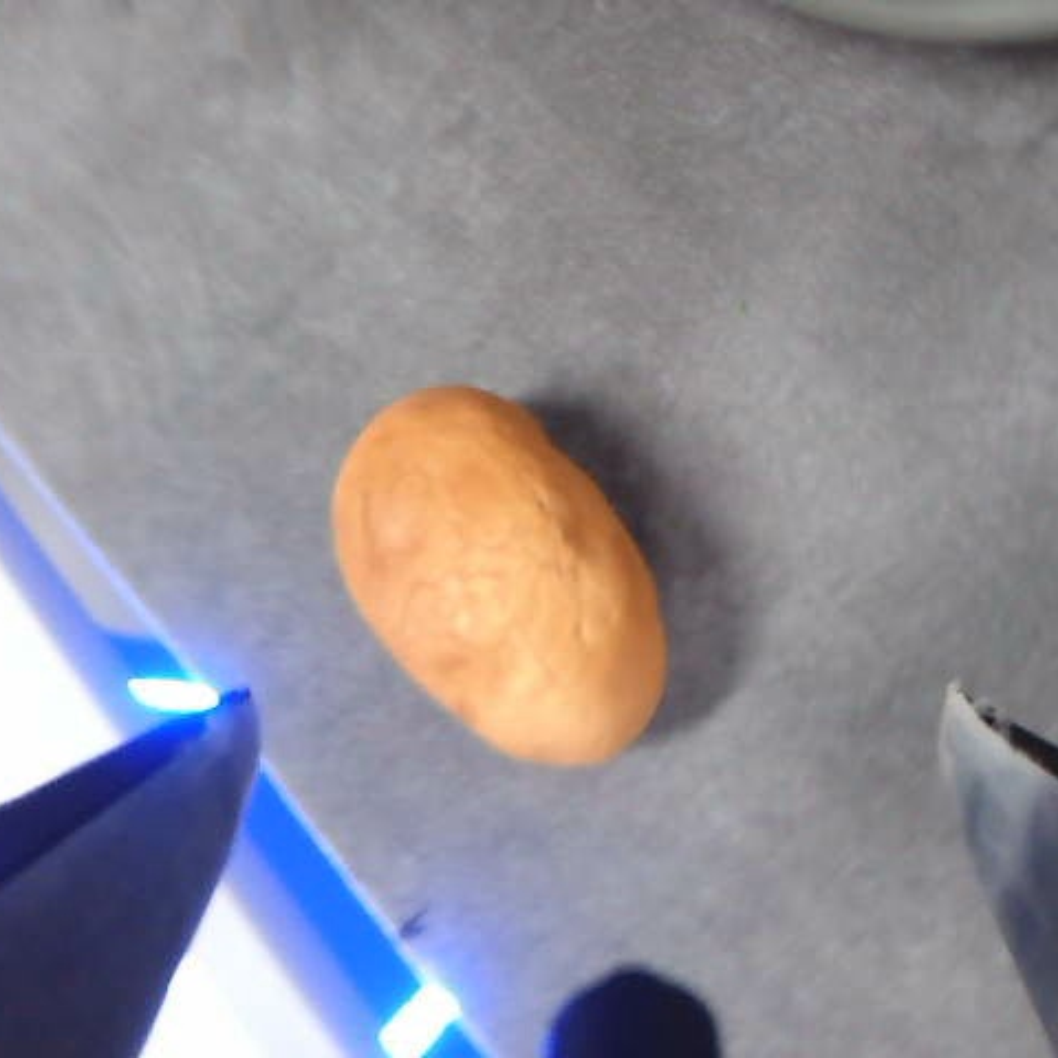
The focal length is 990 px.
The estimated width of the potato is 0.057m.
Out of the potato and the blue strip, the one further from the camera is the potato.
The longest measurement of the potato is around 0.091m.
